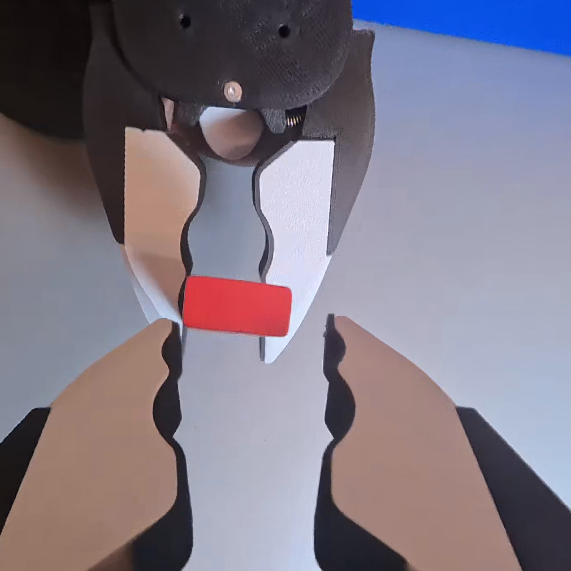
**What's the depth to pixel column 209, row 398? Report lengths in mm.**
252 mm

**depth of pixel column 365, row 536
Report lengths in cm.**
6.4 cm

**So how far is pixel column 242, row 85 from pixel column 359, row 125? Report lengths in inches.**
1.7 in

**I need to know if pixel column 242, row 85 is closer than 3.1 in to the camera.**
No

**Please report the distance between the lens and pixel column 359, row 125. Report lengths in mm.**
169 mm

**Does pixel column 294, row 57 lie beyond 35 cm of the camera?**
No

